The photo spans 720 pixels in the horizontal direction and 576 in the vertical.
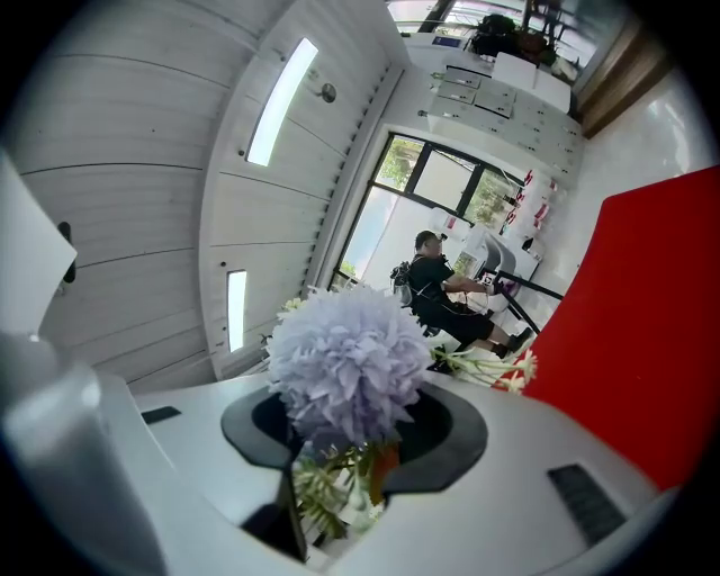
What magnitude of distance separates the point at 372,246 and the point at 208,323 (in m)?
2.670

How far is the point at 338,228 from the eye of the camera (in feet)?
9.174

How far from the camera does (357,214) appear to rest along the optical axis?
9.514 ft

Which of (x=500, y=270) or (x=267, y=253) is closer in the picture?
(x=500, y=270)

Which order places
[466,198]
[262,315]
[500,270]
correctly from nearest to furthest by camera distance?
[500,270] < [466,198] < [262,315]

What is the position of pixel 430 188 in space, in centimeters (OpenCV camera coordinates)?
(113.8, -145.2, 230.0)

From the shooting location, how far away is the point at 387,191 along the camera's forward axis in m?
2.570

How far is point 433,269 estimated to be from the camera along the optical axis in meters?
1.264

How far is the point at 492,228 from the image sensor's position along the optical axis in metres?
2.080

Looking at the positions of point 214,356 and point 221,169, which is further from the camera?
point 214,356

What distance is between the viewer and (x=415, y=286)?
1329 mm

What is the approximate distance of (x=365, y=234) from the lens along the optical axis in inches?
116.91

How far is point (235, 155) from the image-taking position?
44.69 inches

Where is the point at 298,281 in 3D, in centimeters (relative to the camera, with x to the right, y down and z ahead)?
(-106.4, -2.0, 305.3)

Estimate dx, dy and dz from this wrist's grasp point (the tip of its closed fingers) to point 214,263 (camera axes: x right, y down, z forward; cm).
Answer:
(-153.7, -26.0, 142.6)

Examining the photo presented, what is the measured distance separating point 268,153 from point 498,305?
86.80 inches

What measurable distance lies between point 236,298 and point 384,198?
101.78 inches

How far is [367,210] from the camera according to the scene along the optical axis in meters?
2.843

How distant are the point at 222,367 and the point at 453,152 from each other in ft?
16.467

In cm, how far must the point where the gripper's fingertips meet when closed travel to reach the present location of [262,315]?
302.0

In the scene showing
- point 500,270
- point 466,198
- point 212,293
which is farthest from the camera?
point 466,198

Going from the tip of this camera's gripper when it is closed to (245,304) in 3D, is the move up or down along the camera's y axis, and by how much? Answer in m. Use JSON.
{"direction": "down", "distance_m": 0.258}

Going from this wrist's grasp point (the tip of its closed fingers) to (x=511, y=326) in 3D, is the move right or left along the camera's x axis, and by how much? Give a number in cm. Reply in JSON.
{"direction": "right", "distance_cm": 169.8}

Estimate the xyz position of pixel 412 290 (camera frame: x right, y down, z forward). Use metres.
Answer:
(0.455, 0.064, 1.340)

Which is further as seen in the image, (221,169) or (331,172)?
(331,172)

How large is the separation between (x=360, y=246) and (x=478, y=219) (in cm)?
199.4

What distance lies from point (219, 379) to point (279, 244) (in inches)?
94.26
